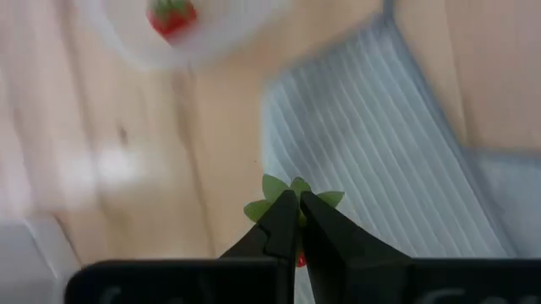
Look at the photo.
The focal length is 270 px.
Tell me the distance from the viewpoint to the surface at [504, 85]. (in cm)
It's roughly 17.3 cm from the lens.
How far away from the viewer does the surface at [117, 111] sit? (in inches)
Maybe 10.5 in.
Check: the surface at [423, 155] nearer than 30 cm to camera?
Yes
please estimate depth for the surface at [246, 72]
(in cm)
I'd say 22.0 cm.
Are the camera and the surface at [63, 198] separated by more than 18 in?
No
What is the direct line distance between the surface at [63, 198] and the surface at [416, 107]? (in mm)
350 mm
